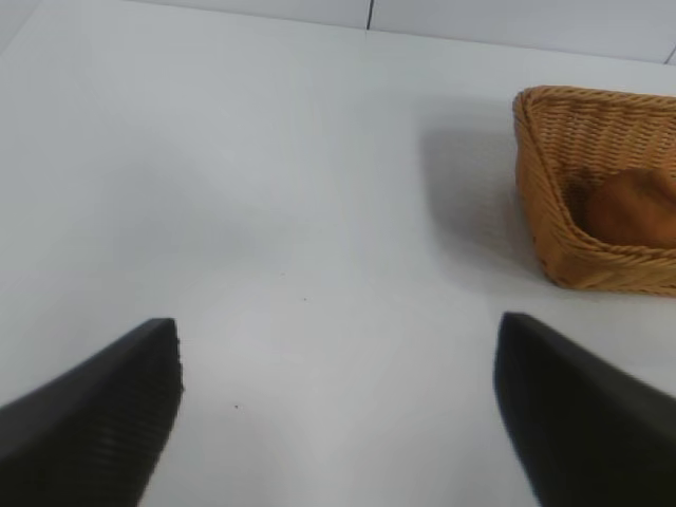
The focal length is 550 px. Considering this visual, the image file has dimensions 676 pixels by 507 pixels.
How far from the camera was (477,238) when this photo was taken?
480 millimetres

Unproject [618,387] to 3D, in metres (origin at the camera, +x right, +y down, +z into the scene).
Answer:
(0.043, 0.023, 0.086)

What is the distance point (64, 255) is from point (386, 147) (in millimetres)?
301

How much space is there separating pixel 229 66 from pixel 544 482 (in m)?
0.57

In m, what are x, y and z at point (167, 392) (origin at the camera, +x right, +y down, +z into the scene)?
(-0.037, 0.032, 0.116)

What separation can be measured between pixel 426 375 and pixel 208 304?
168mm

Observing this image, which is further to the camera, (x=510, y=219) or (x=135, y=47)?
(x=135, y=47)

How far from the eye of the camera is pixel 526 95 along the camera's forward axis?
47.7 cm

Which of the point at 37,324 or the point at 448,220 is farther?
the point at 448,220

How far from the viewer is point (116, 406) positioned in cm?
9.3

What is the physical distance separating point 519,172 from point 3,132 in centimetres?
46.2

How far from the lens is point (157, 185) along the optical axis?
47.9 cm

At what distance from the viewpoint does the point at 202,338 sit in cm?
39.1

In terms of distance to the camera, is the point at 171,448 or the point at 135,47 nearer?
the point at 171,448

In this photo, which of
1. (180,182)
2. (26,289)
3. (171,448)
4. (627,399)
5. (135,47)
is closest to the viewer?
(627,399)

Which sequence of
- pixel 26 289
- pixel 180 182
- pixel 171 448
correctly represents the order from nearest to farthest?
1. pixel 171 448
2. pixel 26 289
3. pixel 180 182

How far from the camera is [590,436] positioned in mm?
85

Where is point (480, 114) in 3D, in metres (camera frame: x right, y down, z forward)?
(0.146, -0.135, 0.592)

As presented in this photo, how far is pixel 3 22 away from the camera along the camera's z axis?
23.50 inches

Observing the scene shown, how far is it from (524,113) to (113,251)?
35.4 cm

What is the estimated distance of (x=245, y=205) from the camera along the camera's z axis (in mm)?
475

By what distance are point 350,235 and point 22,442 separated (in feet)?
1.31

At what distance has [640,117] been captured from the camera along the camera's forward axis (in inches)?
19.56
